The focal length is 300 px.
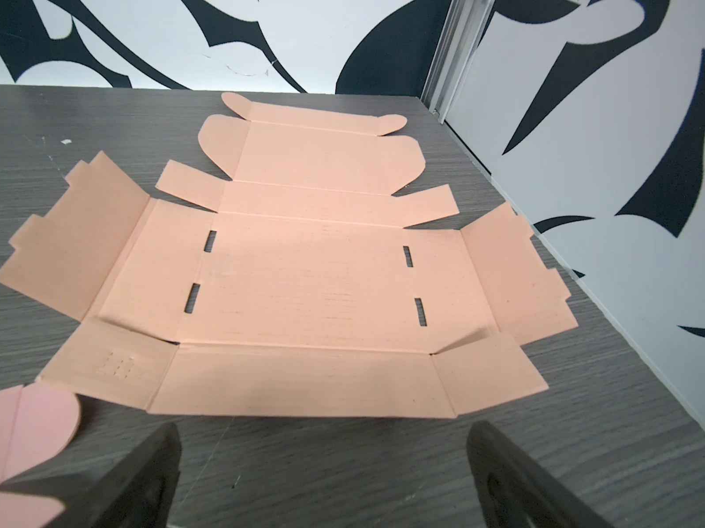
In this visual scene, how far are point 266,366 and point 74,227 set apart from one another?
123mm

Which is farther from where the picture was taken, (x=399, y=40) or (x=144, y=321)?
(x=399, y=40)

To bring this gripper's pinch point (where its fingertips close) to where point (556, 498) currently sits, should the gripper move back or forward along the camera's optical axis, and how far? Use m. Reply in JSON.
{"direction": "back", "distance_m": 0.027}

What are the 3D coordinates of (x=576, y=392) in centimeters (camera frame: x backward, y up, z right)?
(-18.4, -7.0, 13.0)

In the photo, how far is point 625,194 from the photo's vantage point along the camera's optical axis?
0.893 feet

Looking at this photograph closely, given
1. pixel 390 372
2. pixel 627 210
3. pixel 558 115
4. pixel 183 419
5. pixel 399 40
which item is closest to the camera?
pixel 183 419

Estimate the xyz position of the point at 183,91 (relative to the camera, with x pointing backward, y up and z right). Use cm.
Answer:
(-33.1, 18.8, -19.7)

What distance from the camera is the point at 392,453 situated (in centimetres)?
14.4

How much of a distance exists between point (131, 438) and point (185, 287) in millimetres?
77

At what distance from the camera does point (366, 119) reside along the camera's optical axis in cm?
34.7

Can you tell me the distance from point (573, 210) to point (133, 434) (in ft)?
1.272

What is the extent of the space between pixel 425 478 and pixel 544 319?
0.335ft

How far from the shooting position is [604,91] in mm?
281

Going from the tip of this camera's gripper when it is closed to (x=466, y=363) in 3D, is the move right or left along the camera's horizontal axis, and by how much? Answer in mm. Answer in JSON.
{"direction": "right", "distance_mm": 71}

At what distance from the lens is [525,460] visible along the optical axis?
0.076m

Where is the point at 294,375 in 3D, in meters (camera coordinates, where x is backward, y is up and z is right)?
(-0.150, -0.054, -0.030)

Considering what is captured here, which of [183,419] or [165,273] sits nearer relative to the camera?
[183,419]

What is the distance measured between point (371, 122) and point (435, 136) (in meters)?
0.077

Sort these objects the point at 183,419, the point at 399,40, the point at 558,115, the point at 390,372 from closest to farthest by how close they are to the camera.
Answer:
the point at 183,419 < the point at 390,372 < the point at 558,115 < the point at 399,40

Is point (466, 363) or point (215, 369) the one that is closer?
point (215, 369)

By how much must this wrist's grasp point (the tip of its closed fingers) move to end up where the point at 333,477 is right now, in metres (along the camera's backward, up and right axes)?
(-0.040, -0.040, 0.000)

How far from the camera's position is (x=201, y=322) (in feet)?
0.532

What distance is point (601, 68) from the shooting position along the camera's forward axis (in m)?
0.281

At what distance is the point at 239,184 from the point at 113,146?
0.406 feet

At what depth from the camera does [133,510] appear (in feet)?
0.214

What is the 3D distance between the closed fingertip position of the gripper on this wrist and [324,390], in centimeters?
5.4

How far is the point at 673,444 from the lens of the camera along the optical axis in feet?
0.579
